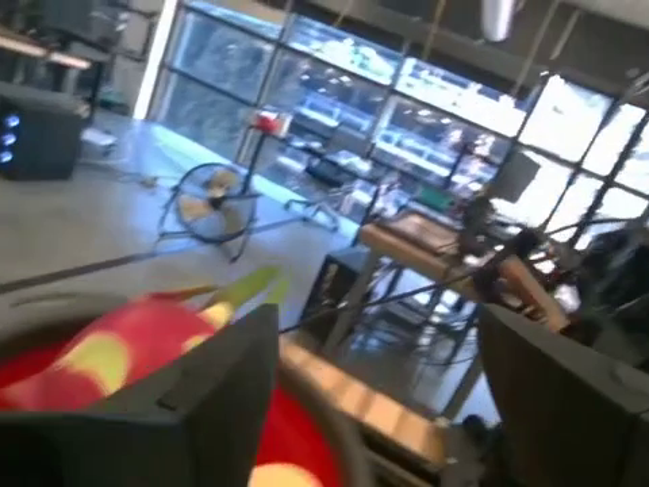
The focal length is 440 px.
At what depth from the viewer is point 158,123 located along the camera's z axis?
512.8 cm

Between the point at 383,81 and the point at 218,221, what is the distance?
7.142ft

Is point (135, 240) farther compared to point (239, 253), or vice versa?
point (239, 253)

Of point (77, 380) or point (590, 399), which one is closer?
point (590, 399)

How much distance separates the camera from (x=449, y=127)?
12.982ft

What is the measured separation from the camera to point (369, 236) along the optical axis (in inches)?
67.44

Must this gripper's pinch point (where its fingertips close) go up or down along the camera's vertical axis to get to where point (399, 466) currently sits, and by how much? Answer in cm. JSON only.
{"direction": "down", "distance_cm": 25.7}

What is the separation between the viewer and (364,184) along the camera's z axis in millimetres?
4046

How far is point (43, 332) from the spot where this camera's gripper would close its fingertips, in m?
0.203

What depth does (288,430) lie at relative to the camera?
0.845 ft

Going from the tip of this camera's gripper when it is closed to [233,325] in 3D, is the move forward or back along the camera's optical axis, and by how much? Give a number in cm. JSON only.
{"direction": "back", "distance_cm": 1.8}

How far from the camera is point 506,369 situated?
89 mm

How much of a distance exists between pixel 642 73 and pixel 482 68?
228.2 cm

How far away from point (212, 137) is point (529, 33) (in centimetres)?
329.5

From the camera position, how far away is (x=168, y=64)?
4964 mm

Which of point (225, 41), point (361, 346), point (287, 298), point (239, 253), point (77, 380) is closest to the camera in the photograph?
point (77, 380)

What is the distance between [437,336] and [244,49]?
141.95 inches

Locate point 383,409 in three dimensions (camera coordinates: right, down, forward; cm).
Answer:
(8.8, 24.9, 65.0)

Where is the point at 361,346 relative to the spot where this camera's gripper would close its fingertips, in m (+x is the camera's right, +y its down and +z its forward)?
(0.189, 0.547, 2.280)

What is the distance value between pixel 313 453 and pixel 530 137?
13.618ft

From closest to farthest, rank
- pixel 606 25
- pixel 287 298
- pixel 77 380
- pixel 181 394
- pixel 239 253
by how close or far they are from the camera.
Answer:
pixel 181 394 < pixel 77 380 < pixel 287 298 < pixel 239 253 < pixel 606 25

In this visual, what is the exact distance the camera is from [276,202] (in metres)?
4.424

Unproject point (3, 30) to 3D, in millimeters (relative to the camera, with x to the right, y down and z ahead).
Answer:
(-1997, -1325, 2814)

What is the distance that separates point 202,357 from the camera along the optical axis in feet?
0.244

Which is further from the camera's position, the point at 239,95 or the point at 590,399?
the point at 239,95

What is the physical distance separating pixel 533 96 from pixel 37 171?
3.905m

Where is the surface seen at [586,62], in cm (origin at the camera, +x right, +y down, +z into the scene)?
(224.9, -155.3, 364.1)
